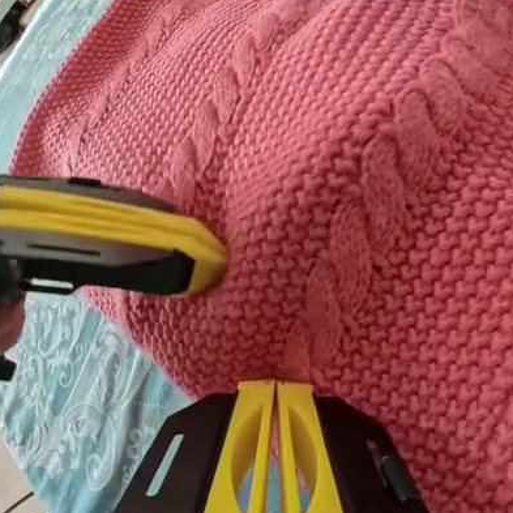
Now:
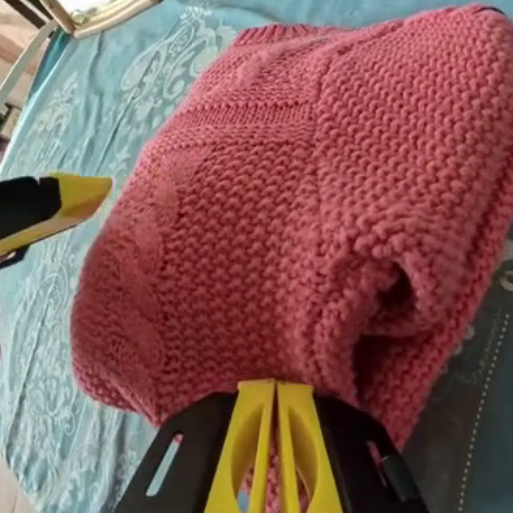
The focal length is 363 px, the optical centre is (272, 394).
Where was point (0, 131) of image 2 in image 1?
[21, 17]
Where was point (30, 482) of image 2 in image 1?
[12, 432]
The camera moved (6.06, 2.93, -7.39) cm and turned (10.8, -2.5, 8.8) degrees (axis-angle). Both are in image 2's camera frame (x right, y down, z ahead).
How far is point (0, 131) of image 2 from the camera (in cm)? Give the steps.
In image 1: (21, 17)
Lens distortion: too large to triangulate
Depth by eye ~ 126.2 cm
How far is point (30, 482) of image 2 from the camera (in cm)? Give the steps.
In image 1: (12, 432)
Lens distortion: too large to triangulate
Depth by eye ~ 39.3 cm
